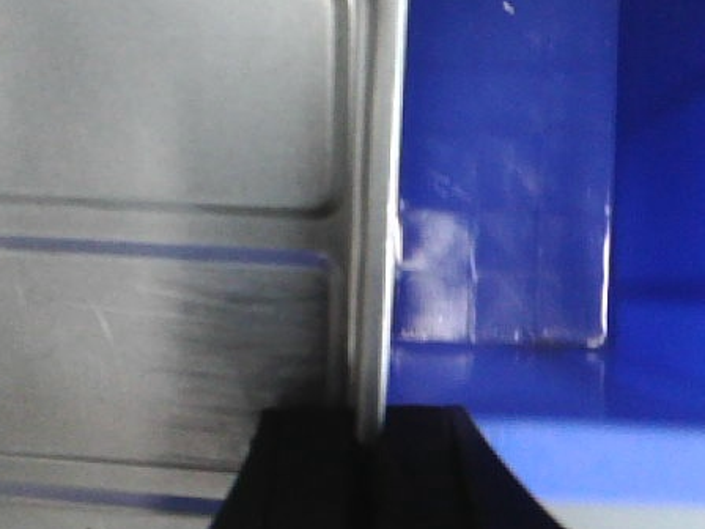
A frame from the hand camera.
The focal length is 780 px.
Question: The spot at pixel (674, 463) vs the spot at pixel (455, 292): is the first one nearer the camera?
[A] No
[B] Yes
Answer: B

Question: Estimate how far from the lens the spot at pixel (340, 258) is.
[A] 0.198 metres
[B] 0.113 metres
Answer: B

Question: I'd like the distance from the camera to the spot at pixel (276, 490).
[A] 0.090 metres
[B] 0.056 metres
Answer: A

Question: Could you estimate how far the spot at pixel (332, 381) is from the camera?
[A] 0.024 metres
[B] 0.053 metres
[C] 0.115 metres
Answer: C

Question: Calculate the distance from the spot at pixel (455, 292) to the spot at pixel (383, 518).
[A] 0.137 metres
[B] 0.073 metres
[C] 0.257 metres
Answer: C

